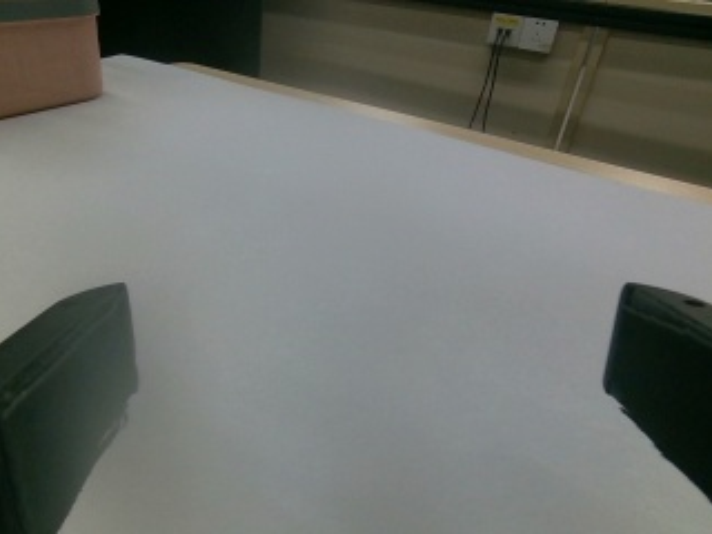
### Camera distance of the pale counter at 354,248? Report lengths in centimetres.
28.0 centimetres.

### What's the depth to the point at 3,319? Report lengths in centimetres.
20.1 centimetres.

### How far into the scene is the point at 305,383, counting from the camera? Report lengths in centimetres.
19.3 centimetres.

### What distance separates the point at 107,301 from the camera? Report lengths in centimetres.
8.4 centimetres.

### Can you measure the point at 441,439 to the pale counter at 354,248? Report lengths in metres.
0.130 metres.

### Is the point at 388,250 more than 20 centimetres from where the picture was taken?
Yep.

